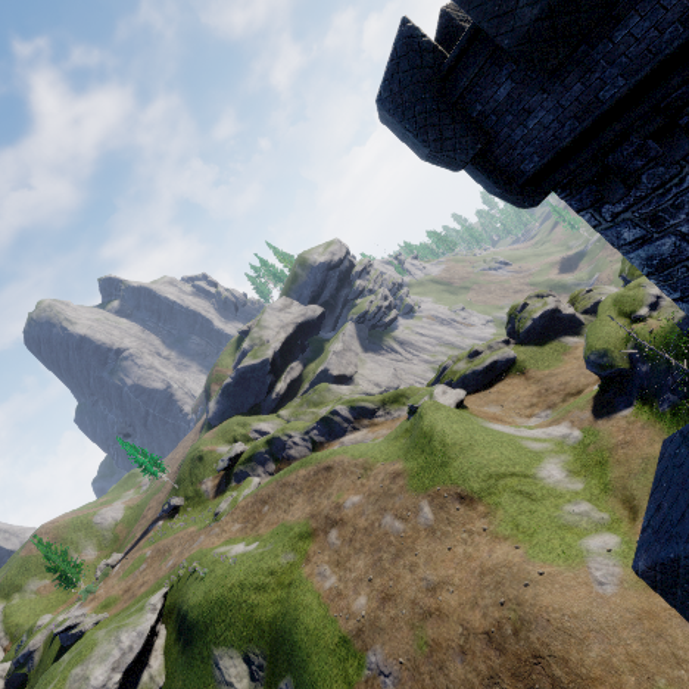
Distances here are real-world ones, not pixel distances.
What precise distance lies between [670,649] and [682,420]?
1136 centimetres

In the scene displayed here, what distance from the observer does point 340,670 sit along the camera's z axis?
24.7 metres

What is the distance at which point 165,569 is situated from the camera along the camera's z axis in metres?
45.9

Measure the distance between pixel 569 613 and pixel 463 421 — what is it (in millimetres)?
16466

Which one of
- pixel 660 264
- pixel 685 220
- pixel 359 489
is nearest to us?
pixel 685 220

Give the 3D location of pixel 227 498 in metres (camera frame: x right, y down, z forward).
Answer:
(-12.11, 15.65, 49.07)

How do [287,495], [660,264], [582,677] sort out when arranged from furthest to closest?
[287,495] → [582,677] → [660,264]

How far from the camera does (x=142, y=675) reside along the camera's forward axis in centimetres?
3592

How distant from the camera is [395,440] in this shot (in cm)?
3853

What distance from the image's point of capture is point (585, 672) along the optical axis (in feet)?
56.2

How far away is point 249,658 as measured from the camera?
30760mm

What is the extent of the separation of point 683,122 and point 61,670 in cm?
4789

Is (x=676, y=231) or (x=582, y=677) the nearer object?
(x=676, y=231)

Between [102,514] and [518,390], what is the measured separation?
65.8 meters

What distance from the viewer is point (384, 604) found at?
83.4 ft

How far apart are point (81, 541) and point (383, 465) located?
57.7 m

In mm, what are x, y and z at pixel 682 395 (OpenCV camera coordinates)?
(16804, 2460, 24090)

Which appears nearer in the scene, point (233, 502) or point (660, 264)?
point (660, 264)

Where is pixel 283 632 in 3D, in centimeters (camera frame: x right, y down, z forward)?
(-377, 1737, 2958)

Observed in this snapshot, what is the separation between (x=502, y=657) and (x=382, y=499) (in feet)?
44.5

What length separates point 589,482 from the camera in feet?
87.4

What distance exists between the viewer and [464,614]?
2151 cm

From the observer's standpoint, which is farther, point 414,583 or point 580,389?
point 580,389
